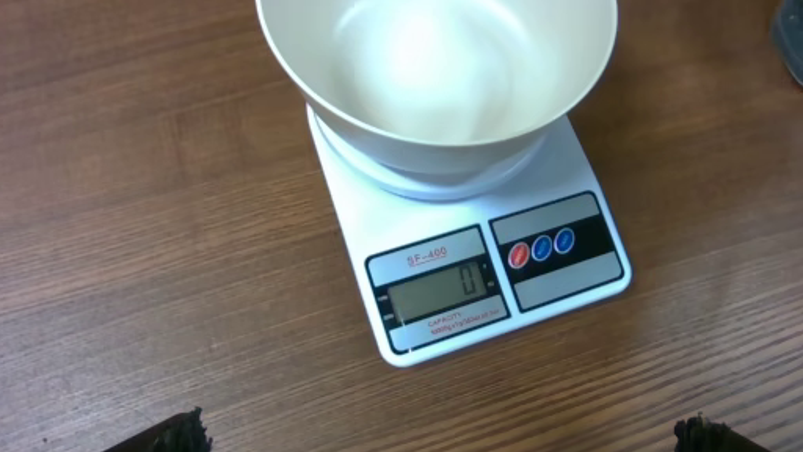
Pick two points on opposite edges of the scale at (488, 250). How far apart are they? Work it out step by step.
Real size ≈ 15.0 cm
Opposite edges: (345, 241), (589, 164)
Size in pixels = √((589 − 345)² + (241 − 164)²) = 256 px
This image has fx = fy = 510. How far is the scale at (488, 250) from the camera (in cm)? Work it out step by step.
Distance from the camera = focal length × real size ÷ size in pixels = 510 × 15.0 ÷ 256 = 29.9 cm
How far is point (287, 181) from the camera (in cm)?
30.9
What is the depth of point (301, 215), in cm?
30.3
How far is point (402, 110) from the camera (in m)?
0.284
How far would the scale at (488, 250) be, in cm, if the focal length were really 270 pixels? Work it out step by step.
Distance from the camera = focal length × real size ÷ size in pixels = 270 × 15.0 ÷ 256 = 15.8 cm
